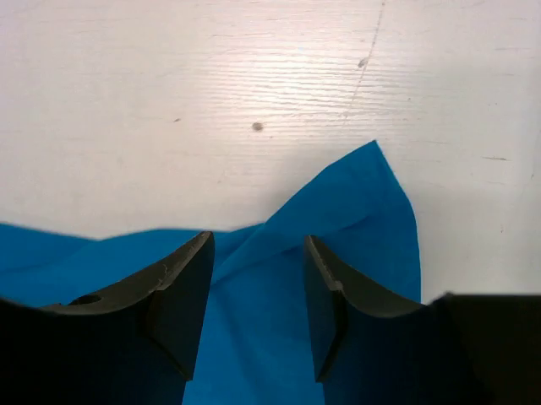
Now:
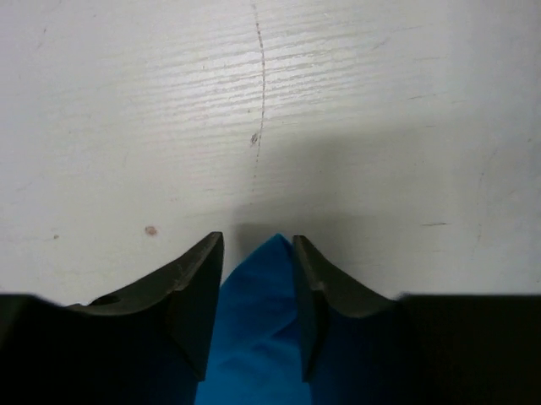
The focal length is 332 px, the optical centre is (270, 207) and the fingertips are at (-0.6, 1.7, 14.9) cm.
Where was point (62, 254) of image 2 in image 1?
[178, 135]
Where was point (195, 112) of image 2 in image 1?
[318, 35]
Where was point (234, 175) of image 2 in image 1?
[338, 91]
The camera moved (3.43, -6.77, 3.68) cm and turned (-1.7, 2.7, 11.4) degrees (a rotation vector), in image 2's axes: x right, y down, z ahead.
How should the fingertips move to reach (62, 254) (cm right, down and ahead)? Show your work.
Same point in image 1: (178, 135)
Lens distortion: small
Corrected for the turn = (178, 135) rotated by (1.7, -2.7, -11.4) degrees = (147, 145)
Disparity in y = 145 - 254 = -109 px
Pixels from centre = 145 - 207 = -62 px
Depth = (focal length * move down - pixels from centre * move ahead) / disparity = (332 * (-6.77) - (-62) * 3.68) / (-109) = (-2247.64 - (-228.16)) / (-109) = -2019.48 / (-109) = 18.5 cm
Right of the camera = (x - centre x) * depth / focal length = (62 - 270) * 18.5 / 332 = -11.6 cm
Down from the camera = (y - centre y) * depth / focal length = (254 - 207) * 18.5 / 332 = 2.6 cm
Offset = (right, down, depth) - fingertips = (-11.6, 2.6, 18.5) - (-0.6, 1.7, 14.9) = (-11.0, 0.9, 3.6) cm
If I closed now, would that point be between the fingertips? no
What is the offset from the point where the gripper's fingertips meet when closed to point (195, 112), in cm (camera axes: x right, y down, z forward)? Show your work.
Same point in image 1: (318, 35)
Lens distortion: small
Corrected for the turn = (318, 35) rotated by (1.7, -2.7, -11.4) degrees = (267, 18)
Disparity in y = 18 - 112 = -94 px
Pixels from centre = 18 - 207 = -189 px
Depth = (focal length * move down - pixels from centre * move ahead) / disparity = (332 * (-6.77) - (-189) * 3.68) / (-94) = (-2247.64 - (-695.52)) / (-94) = -1552.12 / (-94) = 16.5 cm
Right of the camera = (x - centre x) * depth / focal length = (195 - 270) * 16.5 / 332 = -3.7 cm
Down from the camera = (y - centre y) * depth / focal length = (112 - 207) * 16.5 / 332 = -4.7 cm
Offset = (right, down, depth) - fingertips = (-3.7, -4.7, 16.5) - (-0.6, 1.7, 14.9) = (-3.1, -6.4, 1.6) cm
If I closed now, would that point be between the fingertips? no
